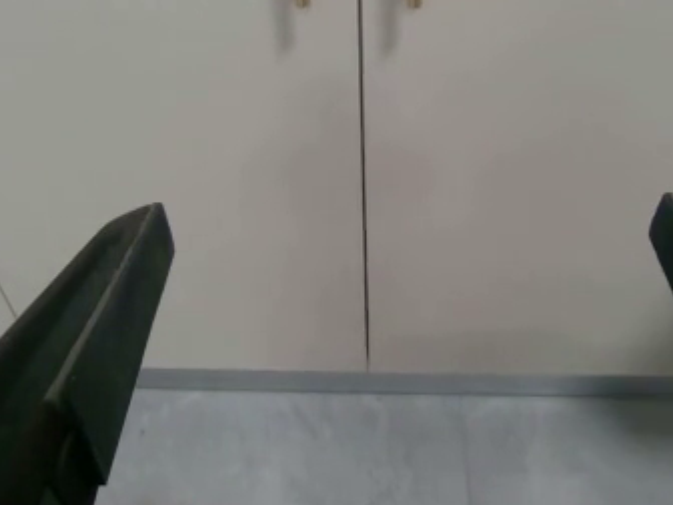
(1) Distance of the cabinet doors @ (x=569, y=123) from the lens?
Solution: 53.7 cm
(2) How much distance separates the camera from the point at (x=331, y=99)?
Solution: 53.9 cm
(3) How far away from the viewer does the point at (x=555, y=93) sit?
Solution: 52.0 cm
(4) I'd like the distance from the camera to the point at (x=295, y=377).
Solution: 84.8 cm
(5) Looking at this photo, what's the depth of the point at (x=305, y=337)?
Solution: 73.4 cm
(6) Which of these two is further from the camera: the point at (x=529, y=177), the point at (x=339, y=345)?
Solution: the point at (x=339, y=345)
